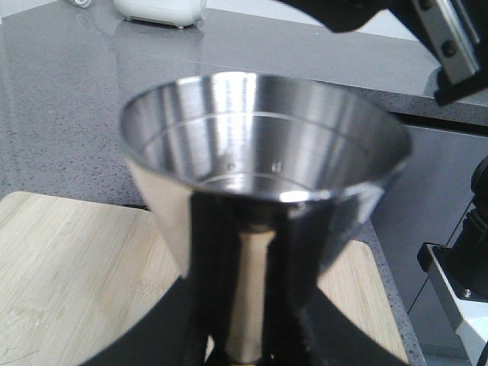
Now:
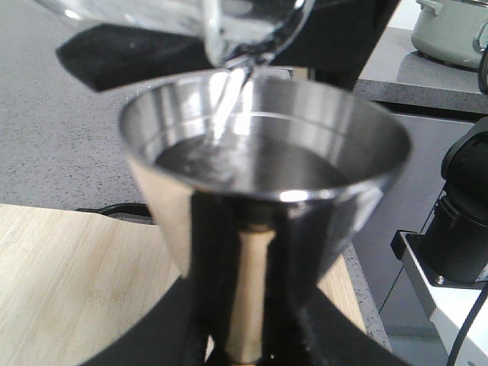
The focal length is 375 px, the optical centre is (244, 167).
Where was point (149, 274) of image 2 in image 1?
hidden
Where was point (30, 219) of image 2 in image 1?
[83, 211]
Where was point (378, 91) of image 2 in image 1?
[406, 104]
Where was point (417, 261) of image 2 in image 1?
[444, 274]
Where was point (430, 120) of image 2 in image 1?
[458, 134]
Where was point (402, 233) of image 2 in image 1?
[429, 246]
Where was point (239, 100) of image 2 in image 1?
moved
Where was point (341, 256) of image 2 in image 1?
[374, 261]
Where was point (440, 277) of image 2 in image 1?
[467, 291]
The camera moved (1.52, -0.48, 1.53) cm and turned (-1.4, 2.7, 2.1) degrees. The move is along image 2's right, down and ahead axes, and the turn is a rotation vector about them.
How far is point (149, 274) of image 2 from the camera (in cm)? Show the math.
In image 1: hidden, so can't triangulate
Depth by eye ≈ 23.4 cm
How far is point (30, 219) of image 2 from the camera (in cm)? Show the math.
In image 1: (83, 211)
Lens distortion: small
Without the rotation = (83, 211) rotated by (1.4, -2.7, -2.1) degrees = (64, 209)
Shift in x = 64 − 30 = 34 px
Pixels from centre = 64 − 244 = -180 px
Depth = (focal length × move right − pixels from centre × move ahead) / shift = (375 × 1.52 − (-180) × 1.53) / 34 = (570 − (-275.4)) / 34 = 845.4 / 34 = 24.9 cm
